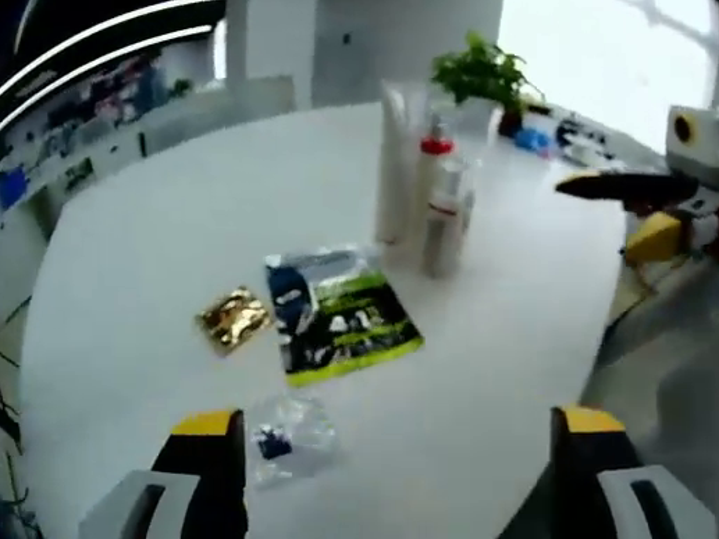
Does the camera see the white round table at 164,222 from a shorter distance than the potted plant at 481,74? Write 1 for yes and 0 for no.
1

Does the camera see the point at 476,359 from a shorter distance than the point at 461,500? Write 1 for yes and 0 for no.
0

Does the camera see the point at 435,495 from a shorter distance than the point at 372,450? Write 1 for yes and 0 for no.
1

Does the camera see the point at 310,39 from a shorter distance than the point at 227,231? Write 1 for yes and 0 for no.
0

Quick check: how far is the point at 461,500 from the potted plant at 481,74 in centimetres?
approximately 109.5 centimeters

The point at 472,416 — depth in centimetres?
approximately 18.9 centimeters

